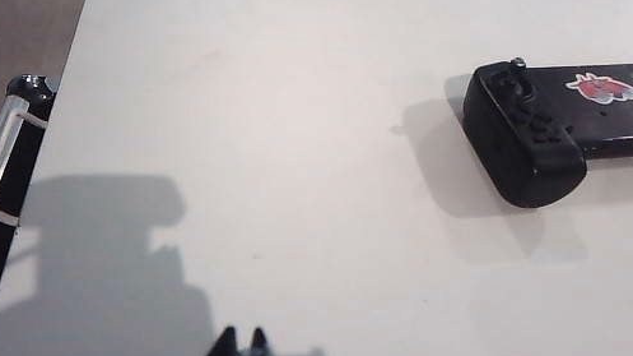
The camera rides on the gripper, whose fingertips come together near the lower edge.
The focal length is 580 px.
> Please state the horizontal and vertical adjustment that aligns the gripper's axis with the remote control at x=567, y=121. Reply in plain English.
Aligning the claw with the remote control at x=567, y=121 in the gripper frame takes 18.8 cm to the right and 11.2 cm down.
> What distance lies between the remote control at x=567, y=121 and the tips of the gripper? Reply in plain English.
The fingertips are 35.2 cm from the remote control at x=567, y=121.
